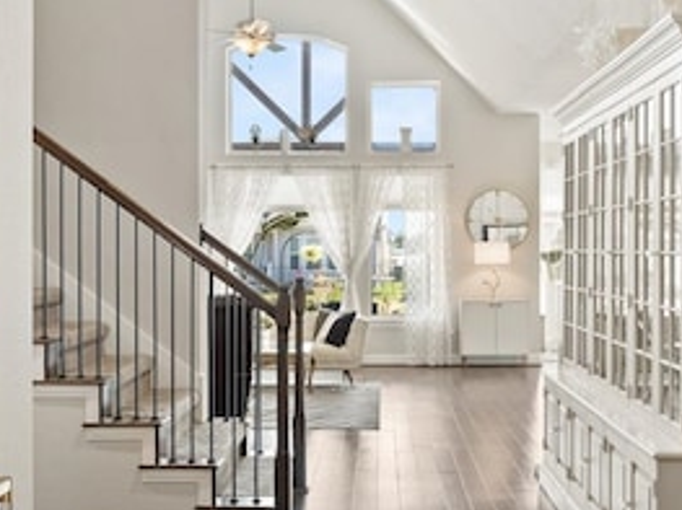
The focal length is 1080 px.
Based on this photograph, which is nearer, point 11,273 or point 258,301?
point 11,273

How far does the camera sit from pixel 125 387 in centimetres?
585

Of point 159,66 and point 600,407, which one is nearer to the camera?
point 600,407

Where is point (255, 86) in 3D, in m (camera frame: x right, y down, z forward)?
(-1.04, -2.06, 13.19)

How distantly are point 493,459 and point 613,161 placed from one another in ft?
8.94

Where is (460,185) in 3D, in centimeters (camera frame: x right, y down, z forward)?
(145, -85, 1298)

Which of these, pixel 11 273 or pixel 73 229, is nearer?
pixel 11 273

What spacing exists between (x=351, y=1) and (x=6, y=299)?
1052cm

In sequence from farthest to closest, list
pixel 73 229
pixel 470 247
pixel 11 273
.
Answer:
pixel 470 247 → pixel 73 229 → pixel 11 273

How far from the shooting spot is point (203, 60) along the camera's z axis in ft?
21.8

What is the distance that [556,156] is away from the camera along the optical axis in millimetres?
13791

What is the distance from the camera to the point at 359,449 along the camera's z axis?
24.1 feet

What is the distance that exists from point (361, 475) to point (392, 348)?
6609 millimetres

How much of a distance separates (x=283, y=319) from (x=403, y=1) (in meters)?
7.80

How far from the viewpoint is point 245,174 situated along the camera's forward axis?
12947 mm

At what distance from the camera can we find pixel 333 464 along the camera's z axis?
6.77 meters

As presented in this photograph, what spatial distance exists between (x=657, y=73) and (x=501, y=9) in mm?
5251

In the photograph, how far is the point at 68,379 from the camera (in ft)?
16.0

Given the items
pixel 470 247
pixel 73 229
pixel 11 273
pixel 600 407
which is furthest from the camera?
pixel 470 247

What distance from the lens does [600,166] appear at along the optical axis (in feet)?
17.1

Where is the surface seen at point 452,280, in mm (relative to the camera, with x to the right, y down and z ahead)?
(1347, 312, 12919)

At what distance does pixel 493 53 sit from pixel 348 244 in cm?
332

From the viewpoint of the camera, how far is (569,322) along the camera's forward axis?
5.91m
